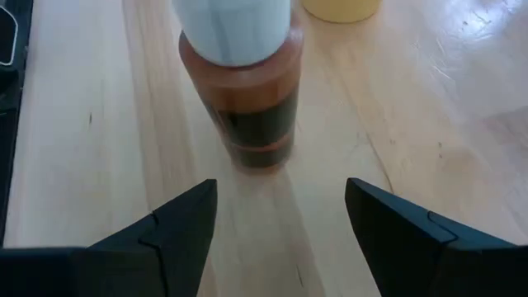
gripper-frame up/down to the bottle @ (241, 46):
up 2 inches
the yellow cup @ (343, 12) approach depth from the jaw tips:
3 inches
TCP line-up move for the yellow cup @ (343, 12):
right 1 inch; up 3 inches
the bottle @ (241, 46) side relative to gripper (left/right):
left
viewer distance to the bottle @ (241, 46):
2 inches
